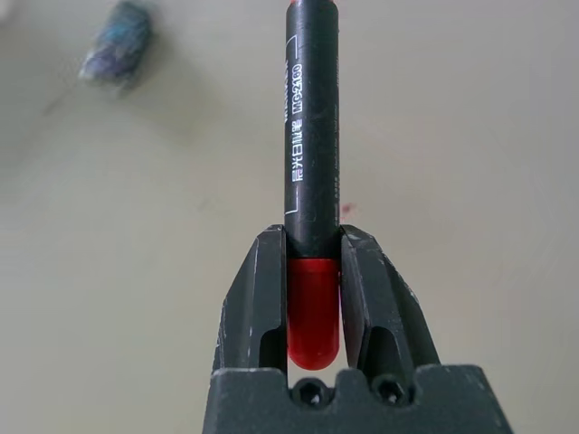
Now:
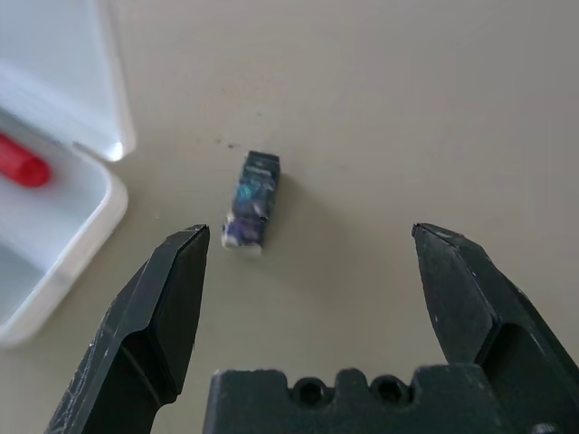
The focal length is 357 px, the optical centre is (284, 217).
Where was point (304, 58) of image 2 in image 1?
out of view
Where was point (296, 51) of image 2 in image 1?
out of view
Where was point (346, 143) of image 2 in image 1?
[223, 19]
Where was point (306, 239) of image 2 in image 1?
[166, 96]
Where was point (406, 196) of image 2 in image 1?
[264, 79]
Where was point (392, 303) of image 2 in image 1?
[228, 163]
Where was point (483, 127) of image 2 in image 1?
[349, 35]
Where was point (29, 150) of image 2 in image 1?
out of view
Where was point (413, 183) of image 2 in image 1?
[274, 69]
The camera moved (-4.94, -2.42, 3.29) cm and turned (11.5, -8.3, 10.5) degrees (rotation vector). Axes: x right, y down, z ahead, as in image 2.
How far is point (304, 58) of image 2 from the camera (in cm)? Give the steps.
Match in image 1: out of view, so can't triangulate
Depth by eye ≈ 19.0 cm
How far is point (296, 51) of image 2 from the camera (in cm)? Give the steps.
Match in image 1: out of view, so can't triangulate
Depth by eye ≈ 19.2 cm
